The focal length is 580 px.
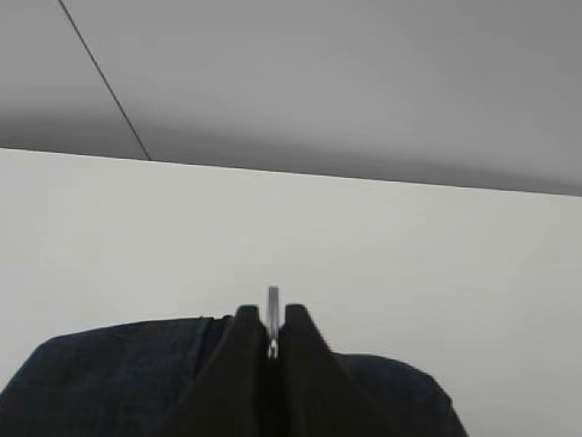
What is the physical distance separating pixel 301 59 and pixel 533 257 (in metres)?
0.218

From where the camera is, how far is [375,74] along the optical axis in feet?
1.440

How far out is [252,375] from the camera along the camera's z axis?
9.0 centimetres

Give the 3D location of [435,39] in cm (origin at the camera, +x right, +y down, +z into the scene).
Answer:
(9.7, -12.0, 40.0)

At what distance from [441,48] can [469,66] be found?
0.077 ft

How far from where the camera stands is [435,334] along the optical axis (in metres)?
0.365

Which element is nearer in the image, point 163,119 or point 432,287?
point 432,287

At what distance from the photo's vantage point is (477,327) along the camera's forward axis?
361 mm

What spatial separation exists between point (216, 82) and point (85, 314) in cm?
21.6

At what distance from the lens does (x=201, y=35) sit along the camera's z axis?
0.456 m

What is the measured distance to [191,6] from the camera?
437 millimetres

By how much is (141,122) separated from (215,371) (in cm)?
51.1

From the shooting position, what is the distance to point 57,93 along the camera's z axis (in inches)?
22.50

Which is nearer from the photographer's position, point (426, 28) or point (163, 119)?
point (426, 28)

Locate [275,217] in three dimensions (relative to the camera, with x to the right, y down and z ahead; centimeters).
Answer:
(-1.2, 0.0, 46.3)

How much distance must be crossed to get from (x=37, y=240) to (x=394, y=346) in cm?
31.8

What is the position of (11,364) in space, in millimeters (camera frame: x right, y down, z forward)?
(-200, 105, 416)

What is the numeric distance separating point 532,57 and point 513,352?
190 millimetres

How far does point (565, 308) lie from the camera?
0.356 m

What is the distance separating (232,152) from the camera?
569 mm
